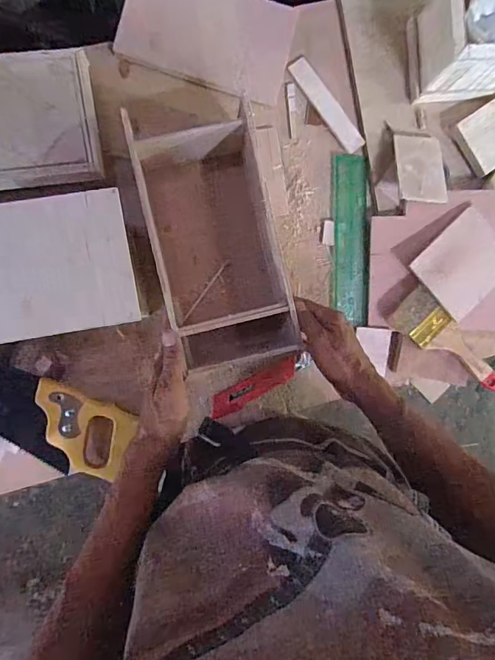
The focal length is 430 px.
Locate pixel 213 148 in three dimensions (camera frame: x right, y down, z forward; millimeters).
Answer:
(-42, -225, 545)

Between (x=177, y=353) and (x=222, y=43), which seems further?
(x=222, y=43)

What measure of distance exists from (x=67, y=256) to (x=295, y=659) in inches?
15.50

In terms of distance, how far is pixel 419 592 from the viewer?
21.0 cm

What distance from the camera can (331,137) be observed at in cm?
59.5

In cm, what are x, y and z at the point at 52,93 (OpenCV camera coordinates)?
(-22.1, -26.7, 50.2)

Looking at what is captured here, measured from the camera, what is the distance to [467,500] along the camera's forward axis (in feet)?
1.202

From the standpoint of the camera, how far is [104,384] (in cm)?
56.4

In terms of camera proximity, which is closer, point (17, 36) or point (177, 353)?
point (177, 353)

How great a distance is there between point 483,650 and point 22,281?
0.462 metres

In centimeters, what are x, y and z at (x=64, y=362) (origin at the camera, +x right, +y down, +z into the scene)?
(-23.4, 4.2, 55.2)

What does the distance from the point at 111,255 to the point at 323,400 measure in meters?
0.342

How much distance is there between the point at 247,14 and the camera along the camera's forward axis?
0.572 meters

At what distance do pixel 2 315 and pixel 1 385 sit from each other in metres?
0.136

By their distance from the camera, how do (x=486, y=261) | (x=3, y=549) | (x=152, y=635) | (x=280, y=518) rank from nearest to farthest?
(x=152, y=635), (x=280, y=518), (x=486, y=261), (x=3, y=549)

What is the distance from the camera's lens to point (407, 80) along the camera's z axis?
23.48 inches

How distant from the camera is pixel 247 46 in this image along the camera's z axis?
578mm

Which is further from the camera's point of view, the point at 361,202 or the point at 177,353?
the point at 361,202

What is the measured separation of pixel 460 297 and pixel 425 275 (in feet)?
0.181

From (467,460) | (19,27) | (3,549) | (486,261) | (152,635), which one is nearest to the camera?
(152,635)

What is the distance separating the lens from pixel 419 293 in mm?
569

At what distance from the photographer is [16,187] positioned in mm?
535

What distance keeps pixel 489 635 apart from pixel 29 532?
1.524 meters
